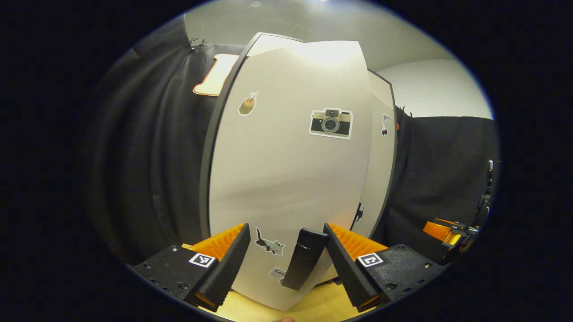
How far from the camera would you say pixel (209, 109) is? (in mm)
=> 506
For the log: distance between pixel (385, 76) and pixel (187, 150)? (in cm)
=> 298.0
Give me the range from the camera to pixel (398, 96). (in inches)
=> 32.9
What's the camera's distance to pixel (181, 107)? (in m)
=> 0.453
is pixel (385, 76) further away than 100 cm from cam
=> Yes
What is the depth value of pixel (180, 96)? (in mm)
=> 441
